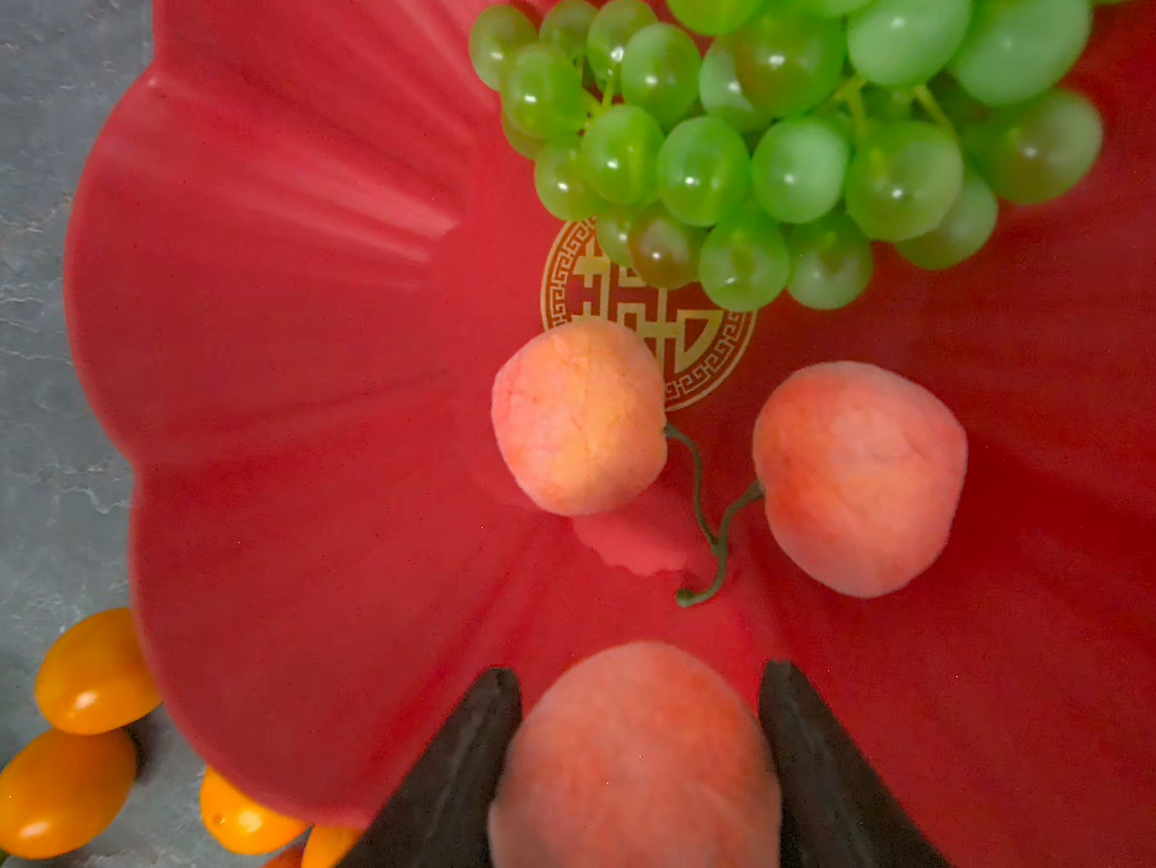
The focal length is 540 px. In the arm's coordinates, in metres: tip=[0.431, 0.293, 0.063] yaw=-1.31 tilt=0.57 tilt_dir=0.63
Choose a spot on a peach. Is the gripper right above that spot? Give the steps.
Peach: pixel (635, 780)
Going straight down, the gripper lands at: (640, 692)
Gap right in the image ≈ 0.004 m
Gap up in the image ≈ -0.001 m
Image right, in the arm's axes = (cos(yaw), sin(yaw)) = (cos(-1.31), sin(-1.31)) = (0.258, -0.966)
Image up, in the arm's axes = (-sin(yaw), cos(yaw)) = (0.966, 0.258)
Move = gap right · image right + gap up · image up = 0.004 · (0.258, -0.966) + (-0.001) · (0.966, 0.258) = (0.000, -0.004) m
Goal = tip + move = (0.431, 0.293) + (0.000, -0.004) = (0.431, 0.289) m
Distance to move = √(0.000² + (-0.004)²) = 0.004 m
Lined up (within 0.02 m)? 0.004 < 0.02, so yes
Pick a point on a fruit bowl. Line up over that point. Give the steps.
Fruit bowl: pixel (302, 323)
Going straight down, the gripper lands at: (640, 692)
Gap right in the image ≈ -0.101 m
Gap up in the image ≈ 0.068 m
Image right, in the arm's axes = (cos(yaw), sin(yaw)) = (cos(-1.31), sin(-1.31)) = (0.258, -0.966)
Image up, in the arm's axes = (-sin(yaw), cos(yaw)) = (0.966, 0.258)
Move = gap right · image right + gap up · image up = -0.101 · (0.258, -0.966) + 0.068 · (0.966, 0.258) = (0.040, 0.115) m
Goal = tip + move = (0.431, 0.293) + (0.040, 0.115) = (0.471, 0.408) m
Distance to move = √(0.040² + 0.115²) = 0.122 m
Lined up already (within 0.02 m)? 0.122 ≥ 0.02, so no
